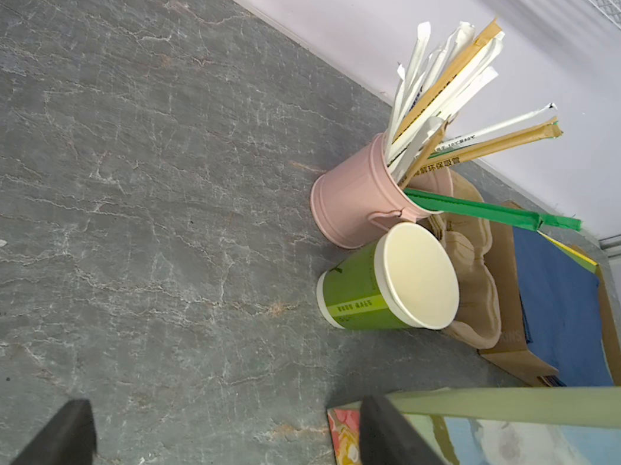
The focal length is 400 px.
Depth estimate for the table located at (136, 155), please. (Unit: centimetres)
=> 36.2 centimetres from the camera.
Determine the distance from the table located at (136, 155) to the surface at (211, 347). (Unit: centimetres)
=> About 18.5 centimetres apart.
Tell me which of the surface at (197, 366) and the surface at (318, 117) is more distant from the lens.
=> The surface at (318, 117) is deeper.
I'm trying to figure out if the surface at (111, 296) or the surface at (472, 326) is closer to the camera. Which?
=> The surface at (111, 296) is the nearer one.
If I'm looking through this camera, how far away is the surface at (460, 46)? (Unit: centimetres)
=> Estimated at 38.4 centimetres.
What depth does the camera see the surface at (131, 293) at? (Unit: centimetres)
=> 32.4 centimetres or so.
